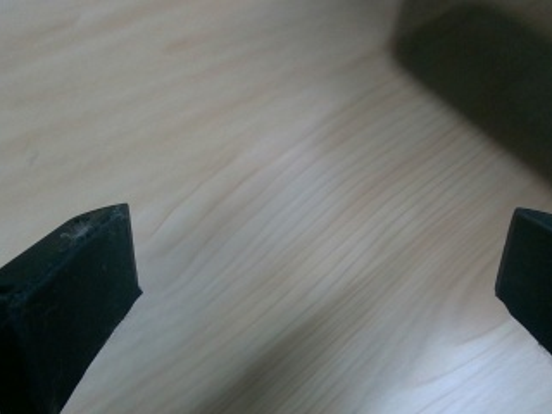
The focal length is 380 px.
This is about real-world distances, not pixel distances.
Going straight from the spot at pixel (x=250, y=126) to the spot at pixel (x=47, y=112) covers eleven centimetres.
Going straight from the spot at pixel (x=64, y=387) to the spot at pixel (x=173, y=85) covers twenty centimetres.
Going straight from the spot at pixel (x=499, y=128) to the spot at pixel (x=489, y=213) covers seven centimetres.
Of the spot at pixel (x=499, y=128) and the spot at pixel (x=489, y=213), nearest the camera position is the spot at pixel (x=489, y=213).
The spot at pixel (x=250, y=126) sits twenty-two centimetres from the camera.
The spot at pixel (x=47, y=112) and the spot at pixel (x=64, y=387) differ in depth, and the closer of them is the spot at pixel (x=64, y=387).
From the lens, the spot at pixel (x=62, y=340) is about six centimetres away.
